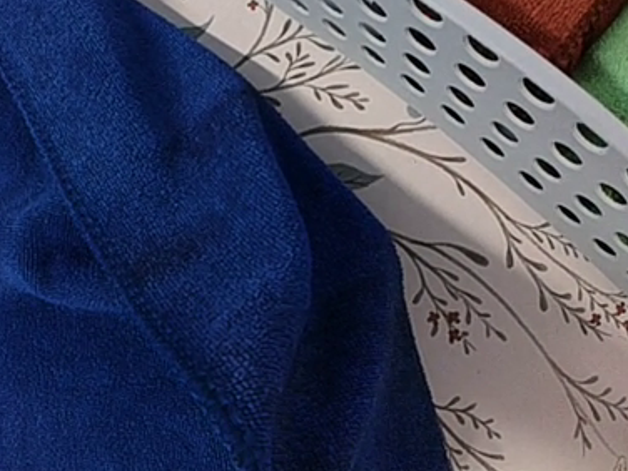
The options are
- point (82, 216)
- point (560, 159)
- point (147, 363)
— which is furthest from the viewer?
point (147, 363)

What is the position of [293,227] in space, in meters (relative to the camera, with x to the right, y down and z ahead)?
(-0.006, -0.002, 0.156)

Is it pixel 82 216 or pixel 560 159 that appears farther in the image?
pixel 82 216

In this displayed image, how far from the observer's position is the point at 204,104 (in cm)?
17.4

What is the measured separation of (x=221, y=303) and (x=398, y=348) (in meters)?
0.055

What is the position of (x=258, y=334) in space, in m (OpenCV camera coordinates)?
(-0.014, 0.025, 0.142)

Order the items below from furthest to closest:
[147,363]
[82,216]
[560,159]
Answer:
1. [147,363]
2. [82,216]
3. [560,159]

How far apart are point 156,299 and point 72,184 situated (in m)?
0.045

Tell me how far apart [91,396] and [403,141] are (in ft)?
0.442

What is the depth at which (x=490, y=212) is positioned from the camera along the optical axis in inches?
7.05

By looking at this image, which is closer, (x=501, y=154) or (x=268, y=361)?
(x=268, y=361)

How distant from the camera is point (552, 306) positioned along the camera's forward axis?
17.3 cm

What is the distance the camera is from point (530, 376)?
0.170m

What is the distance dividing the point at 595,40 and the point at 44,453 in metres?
0.217

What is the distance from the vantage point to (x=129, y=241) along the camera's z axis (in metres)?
0.156

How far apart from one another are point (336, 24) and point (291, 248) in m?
0.067

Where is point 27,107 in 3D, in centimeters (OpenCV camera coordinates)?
(-9.2, -4.1, 16.4)

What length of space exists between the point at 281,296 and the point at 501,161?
7.5 centimetres

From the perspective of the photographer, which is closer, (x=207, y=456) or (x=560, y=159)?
(x=560, y=159)

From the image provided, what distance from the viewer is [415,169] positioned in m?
0.183

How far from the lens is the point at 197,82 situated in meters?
0.177

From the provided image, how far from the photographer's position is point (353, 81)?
188 mm

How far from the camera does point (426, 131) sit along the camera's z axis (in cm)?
18.4
